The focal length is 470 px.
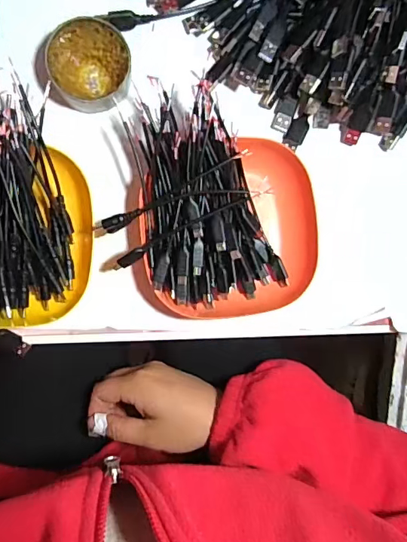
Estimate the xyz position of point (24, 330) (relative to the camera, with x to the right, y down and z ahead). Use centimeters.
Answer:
(-14.4, 4.8, 37.7)

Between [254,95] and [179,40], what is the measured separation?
77 millimetres

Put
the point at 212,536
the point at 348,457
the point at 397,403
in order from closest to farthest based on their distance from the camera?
the point at 212,536 < the point at 348,457 < the point at 397,403

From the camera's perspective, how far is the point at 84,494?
0.271 m

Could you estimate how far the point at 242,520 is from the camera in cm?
27.4

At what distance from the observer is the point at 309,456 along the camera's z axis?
0.354 meters

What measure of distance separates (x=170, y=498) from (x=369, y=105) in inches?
12.94

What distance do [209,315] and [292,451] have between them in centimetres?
12.1

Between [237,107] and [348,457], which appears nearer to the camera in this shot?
[348,457]

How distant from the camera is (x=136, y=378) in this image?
1.294 ft

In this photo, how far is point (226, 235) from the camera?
14.50 inches

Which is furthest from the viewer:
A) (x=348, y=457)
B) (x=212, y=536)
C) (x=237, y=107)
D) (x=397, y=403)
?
(x=397, y=403)

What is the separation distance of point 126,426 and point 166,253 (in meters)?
0.148

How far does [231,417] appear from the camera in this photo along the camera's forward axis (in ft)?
1.197

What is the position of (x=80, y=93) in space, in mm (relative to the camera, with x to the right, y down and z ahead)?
(-99, -142, 383)

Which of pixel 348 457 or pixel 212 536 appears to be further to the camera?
pixel 348 457

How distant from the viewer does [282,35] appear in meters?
0.381

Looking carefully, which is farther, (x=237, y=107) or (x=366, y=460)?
(x=237, y=107)

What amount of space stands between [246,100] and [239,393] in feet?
0.796

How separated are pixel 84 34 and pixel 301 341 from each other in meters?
0.625

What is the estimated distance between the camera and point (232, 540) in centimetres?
26.2

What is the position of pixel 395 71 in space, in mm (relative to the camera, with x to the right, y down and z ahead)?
(149, -154, 376)

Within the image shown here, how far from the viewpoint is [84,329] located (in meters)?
0.392
